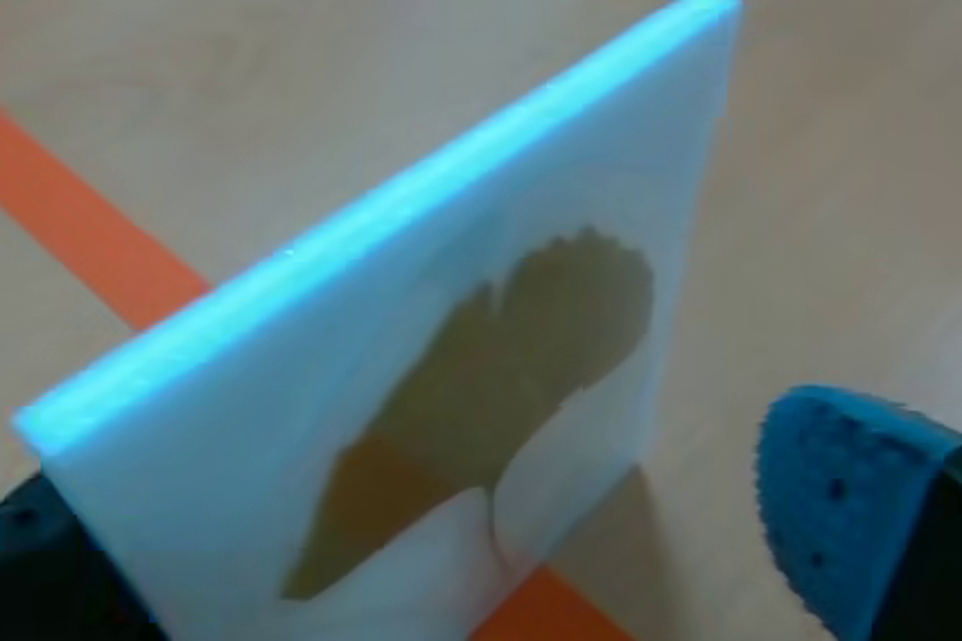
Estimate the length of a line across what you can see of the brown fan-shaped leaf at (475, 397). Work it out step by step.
Real span: about 5.9 cm
Edges: (288, 585), (626, 247)
Span in pixels = sqrt((626 - 288)^2 + (585 - 247)^2) = 478 px
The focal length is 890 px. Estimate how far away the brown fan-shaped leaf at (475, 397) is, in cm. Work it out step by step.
Depth = focal length * real span / span in pixels = 890 * 5.9 / 478 = 11.0 cm
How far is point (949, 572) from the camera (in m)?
0.089
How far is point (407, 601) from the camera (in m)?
0.126
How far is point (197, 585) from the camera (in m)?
0.084
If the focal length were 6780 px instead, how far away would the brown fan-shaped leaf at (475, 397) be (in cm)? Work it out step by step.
Depth = focal length * real span / span in pixels = 6780 * 5.9 / 478 = 83.7 cm
